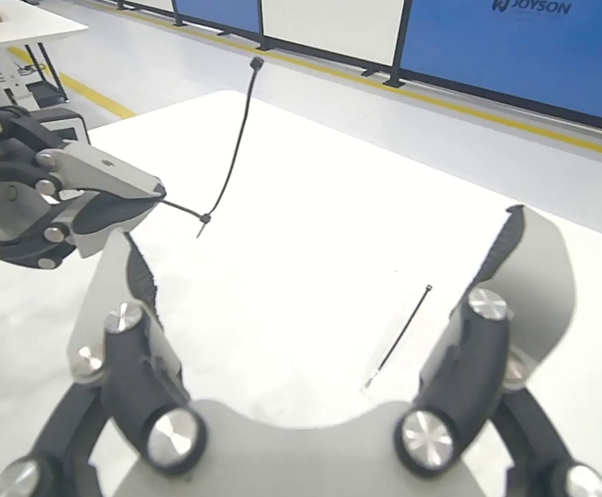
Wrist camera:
depth reading for the spot at pixel 359,46 - 2.38 meters
depth to the spot at pixel 299,312 - 0.32 meters
the spot at pixel 353,126 z-depth - 1.92 meters
closest to lens, the spot at pixel 148,115 or the spot at pixel 573,150 - the spot at pixel 148,115
the spot at pixel 450,92 camera depth - 2.22 meters
measured depth of the spot at pixel 578,26 - 1.60 meters
